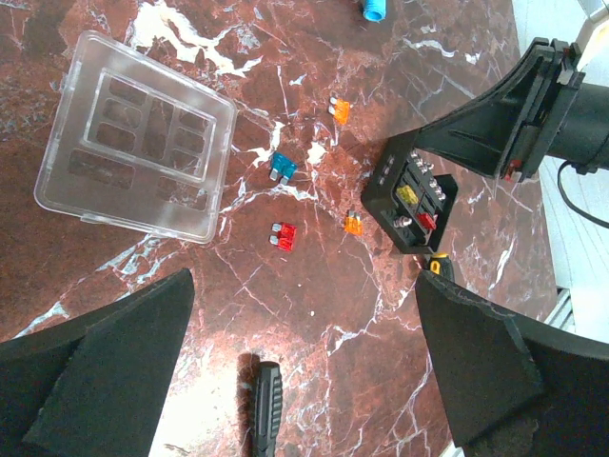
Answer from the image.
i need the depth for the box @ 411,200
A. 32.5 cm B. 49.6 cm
A

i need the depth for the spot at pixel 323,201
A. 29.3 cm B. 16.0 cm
A

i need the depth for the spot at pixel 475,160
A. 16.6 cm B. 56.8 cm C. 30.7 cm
C

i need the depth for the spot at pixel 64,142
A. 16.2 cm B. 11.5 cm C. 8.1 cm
A

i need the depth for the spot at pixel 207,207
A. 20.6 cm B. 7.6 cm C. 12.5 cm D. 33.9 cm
A

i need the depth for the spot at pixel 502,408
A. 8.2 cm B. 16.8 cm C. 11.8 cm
A

